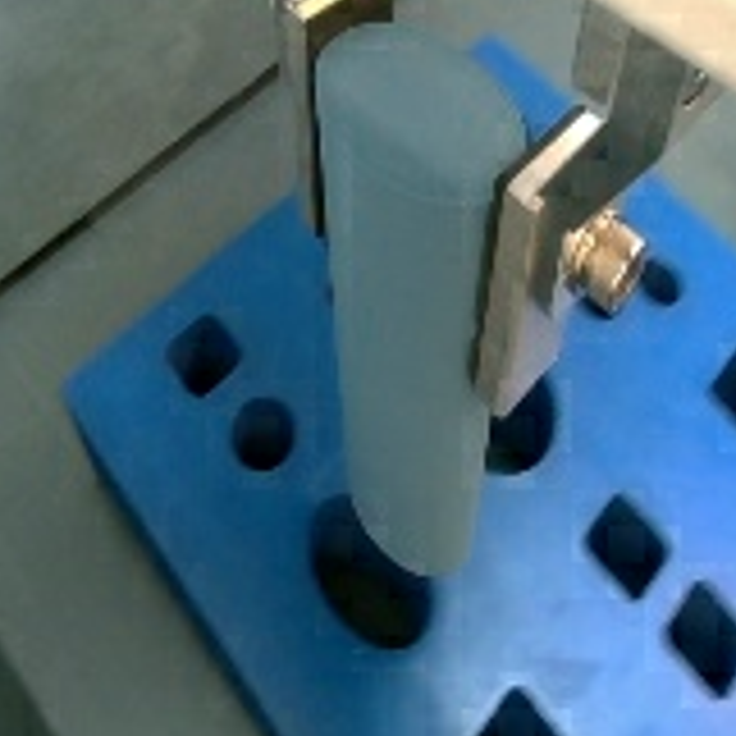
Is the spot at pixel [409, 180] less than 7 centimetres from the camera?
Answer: No
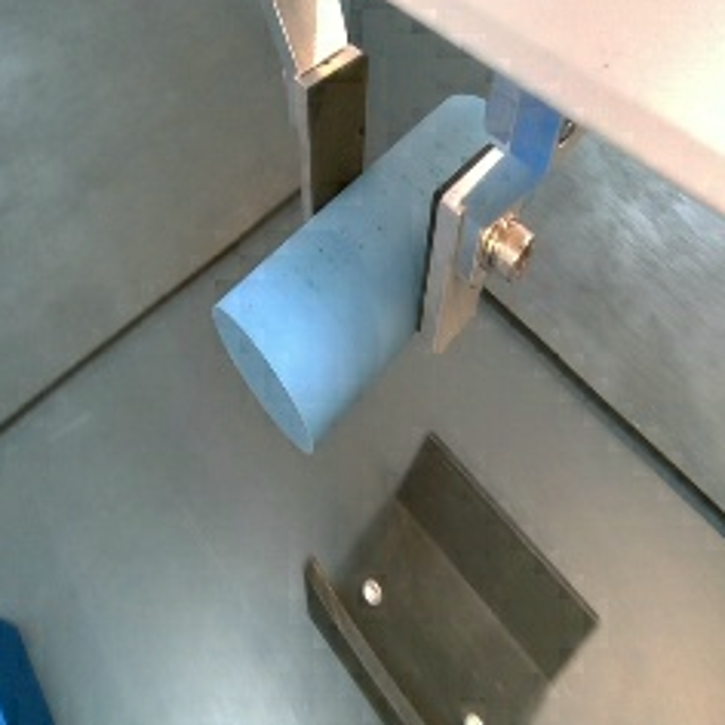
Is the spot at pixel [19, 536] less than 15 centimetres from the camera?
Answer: No
